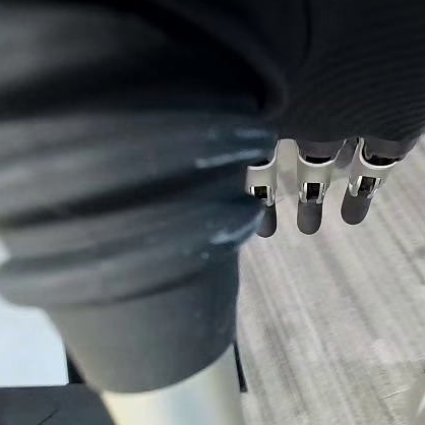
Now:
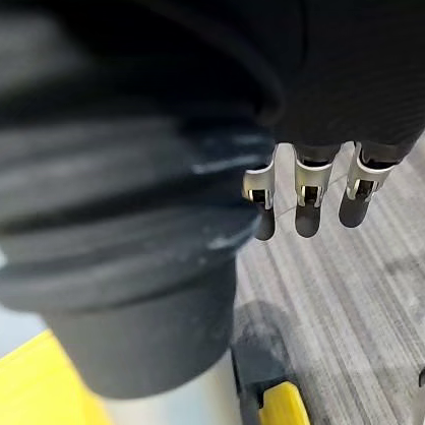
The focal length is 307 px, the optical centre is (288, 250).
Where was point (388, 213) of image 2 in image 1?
[264, 258]
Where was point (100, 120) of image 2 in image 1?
on the gripper
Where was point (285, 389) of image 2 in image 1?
hidden
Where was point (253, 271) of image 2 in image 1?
hidden
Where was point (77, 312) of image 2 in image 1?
on the gripper
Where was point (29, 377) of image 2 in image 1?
out of view
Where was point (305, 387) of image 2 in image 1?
hidden
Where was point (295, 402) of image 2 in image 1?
out of view
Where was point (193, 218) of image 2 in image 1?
on the gripper
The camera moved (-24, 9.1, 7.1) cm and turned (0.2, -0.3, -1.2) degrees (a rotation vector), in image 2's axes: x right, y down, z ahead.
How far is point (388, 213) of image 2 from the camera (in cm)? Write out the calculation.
Same point in image 1: (264, 258)
Lens distortion: small
Corrected for the turn = (264, 258) rotated by (-0.2, 0.3, 1.2) degrees = (265, 259)
Disparity in x = 265 - 388 = -123 px
Pixels from centre = 265 - 288 = -23 px
Depth = (focal length * move right - pixels from centre * move ahead) / disparity = (307 * (-24) - (-23) * 7.1) / (-123) = (-7368 - (-163.3)) / (-123) = -7204.7 / (-123) = 58.6 cm
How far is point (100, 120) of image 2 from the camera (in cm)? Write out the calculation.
Same point in image 1: it moves with the camera, so can't triangulate
Depth ≈ 4.1 cm
